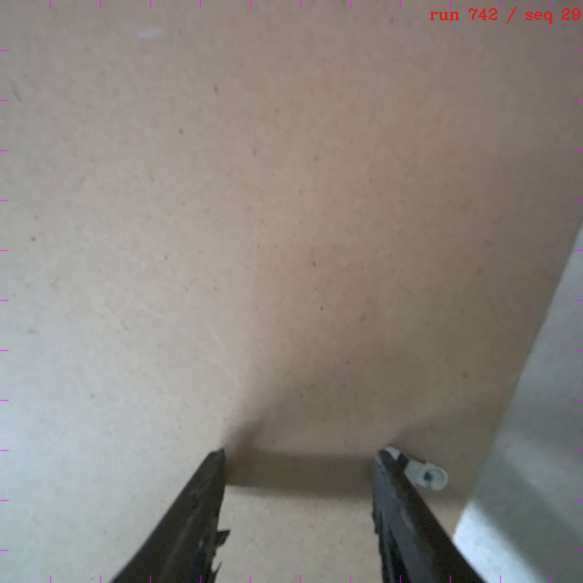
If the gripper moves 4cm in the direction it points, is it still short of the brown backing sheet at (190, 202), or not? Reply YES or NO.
NO
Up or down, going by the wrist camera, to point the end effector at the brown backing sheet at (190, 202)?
up
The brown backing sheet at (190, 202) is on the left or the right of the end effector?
left
